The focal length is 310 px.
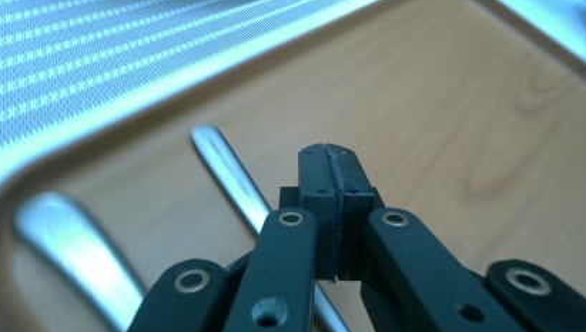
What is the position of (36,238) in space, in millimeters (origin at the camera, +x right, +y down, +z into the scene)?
(-78, 22, 93)

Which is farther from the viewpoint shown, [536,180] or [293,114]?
[536,180]

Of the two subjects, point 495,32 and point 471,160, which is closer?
point 471,160

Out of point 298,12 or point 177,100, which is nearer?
point 177,100

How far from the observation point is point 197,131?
5.23 inches

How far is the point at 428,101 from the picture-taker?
0.617ft

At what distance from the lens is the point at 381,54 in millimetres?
200

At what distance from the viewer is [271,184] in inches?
5.14

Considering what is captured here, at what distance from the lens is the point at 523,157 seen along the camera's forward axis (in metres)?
0.185

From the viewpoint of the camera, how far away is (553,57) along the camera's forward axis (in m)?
0.261

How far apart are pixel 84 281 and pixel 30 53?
110mm

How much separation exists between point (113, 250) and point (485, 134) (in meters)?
0.201

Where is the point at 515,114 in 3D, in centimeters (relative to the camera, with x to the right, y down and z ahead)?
(14.9, -3.4, 20.6)

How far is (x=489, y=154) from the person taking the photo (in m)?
0.178

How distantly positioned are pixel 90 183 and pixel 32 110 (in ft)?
0.145

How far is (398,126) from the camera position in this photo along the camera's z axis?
17.0 centimetres

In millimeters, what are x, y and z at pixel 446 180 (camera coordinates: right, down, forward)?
(79, 7, 159)

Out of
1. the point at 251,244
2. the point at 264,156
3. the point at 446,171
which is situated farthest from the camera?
the point at 446,171

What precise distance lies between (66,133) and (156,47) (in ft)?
0.204

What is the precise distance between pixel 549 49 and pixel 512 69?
6.1cm

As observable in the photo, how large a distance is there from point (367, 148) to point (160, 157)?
9.6 centimetres

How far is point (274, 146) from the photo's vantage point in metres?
0.141

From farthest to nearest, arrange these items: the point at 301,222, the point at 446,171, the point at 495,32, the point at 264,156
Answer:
the point at 495,32 → the point at 446,171 → the point at 264,156 → the point at 301,222
